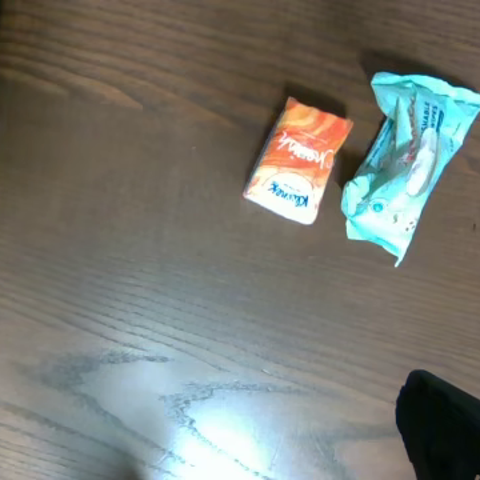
Input: Reading the picture like a line of English text, which of the orange packet at 287,184 or the teal packet at 430,108 would you reach last?
a. the teal packet
b. the orange packet
Output: a
Input: Camera's view: is rightward or leftward the way to push the teal packet at 430,108 so it ends up touching the orange packet at 287,184?
a. rightward
b. leftward
Output: b
